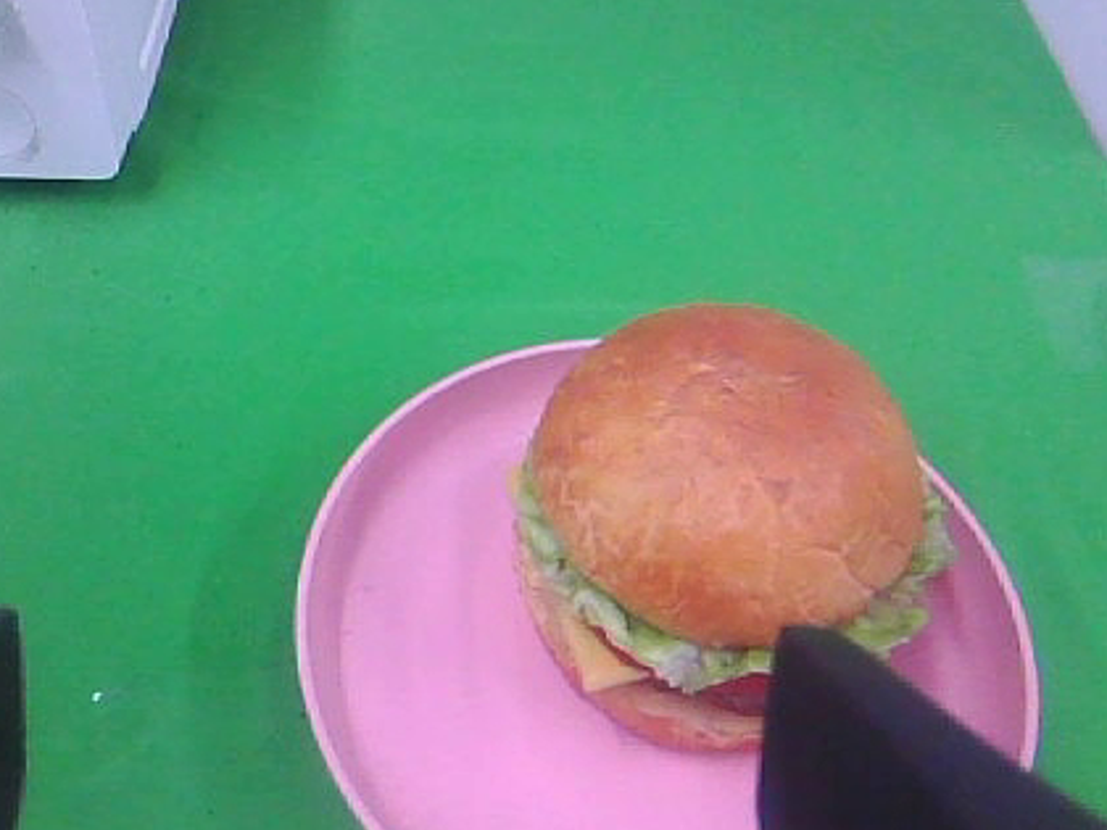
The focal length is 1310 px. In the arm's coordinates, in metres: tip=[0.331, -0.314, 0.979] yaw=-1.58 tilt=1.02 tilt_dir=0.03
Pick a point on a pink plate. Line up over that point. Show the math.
Pink plate: at (433, 704)
Where the gripper would land: below the picture
Offset right in the picture ≈ -0.003 m
Offset up in the picture ≈ 0.097 m
Picture right, in the arm's axes = (cos(yaw), sin(yaw)) = (cos(-1.58), sin(-1.58)) = (-0.009, -1.000)
Picture up, in the arm's axes = (-sin(yaw), cos(yaw)) = (1.000, -0.009)
Move = offset right * picture right + offset up * picture up = -0.003 * (-0.009, -1.000) + 0.097 * (1.000, -0.009) = (0.097, 0.002) m
Target = tip + move = (0.331, -0.314) + (0.097, 0.002) = (0.428, -0.312) m
Distance to move = sqrt(0.097^2 + 0.002^2) = 0.097 m
Lined up before the move (within 0.02 m)? 0.097 >= 0.02, so no
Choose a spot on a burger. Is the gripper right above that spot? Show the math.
Burger: at (723, 478)
Where the gripper would land: below the picture
Offset right in the picture ≈ 0.067 m
Offset up in the picture ≈ 0.114 m
Picture right, in the arm's axes = (cos(yaw), sin(yaw)) = (cos(-1.58), sin(-1.58)) = (-0.009, -1.000)
Picture up, in the arm's axes = (-sin(yaw), cos(yaw)) = (1.000, -0.009)
Move = offset right * picture right + offset up * picture up = 0.067 * (-0.009, -1.000) + 0.114 * (1.000, -0.009) = (0.113, -0.068) m
Target = tip + move = (0.331, -0.314) + (0.113, -0.068) = (0.444, -0.382) m
Distance to move = sqrt(0.113^2 + (-0.068)^2) = 0.132 m
Lined up (within 0.02 m)? 0.132 >= 0.02, so no
